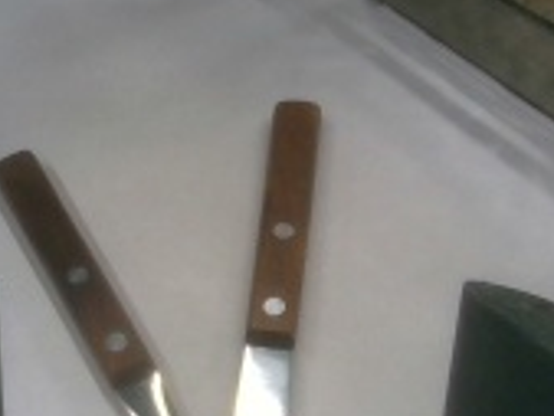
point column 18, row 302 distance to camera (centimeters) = 20.5
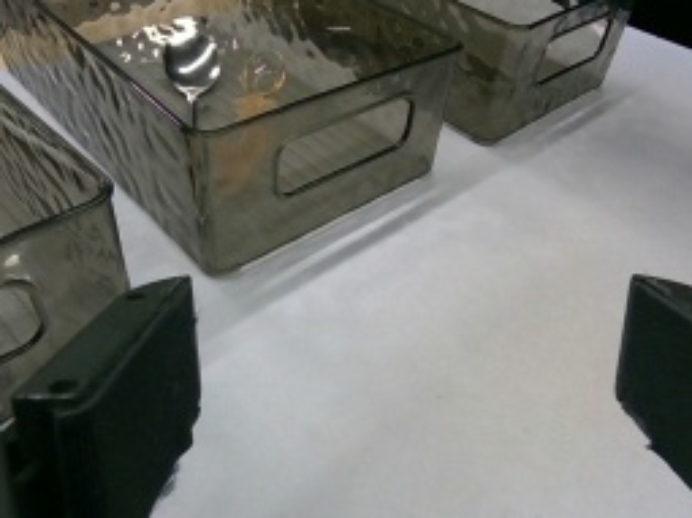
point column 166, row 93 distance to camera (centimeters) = 38.0
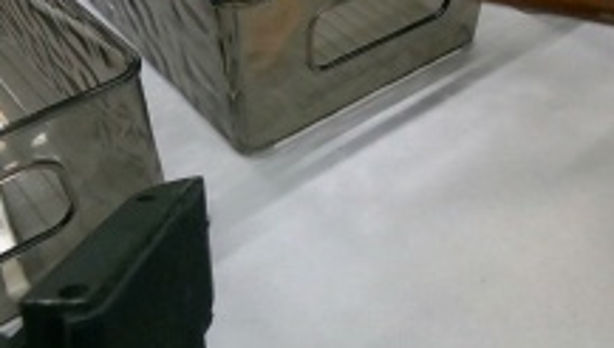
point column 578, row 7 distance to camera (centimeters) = 22.8
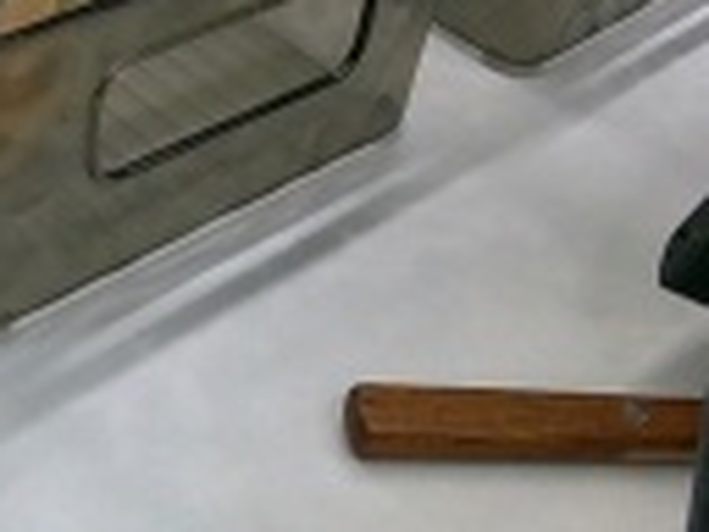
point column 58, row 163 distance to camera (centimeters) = 24.2
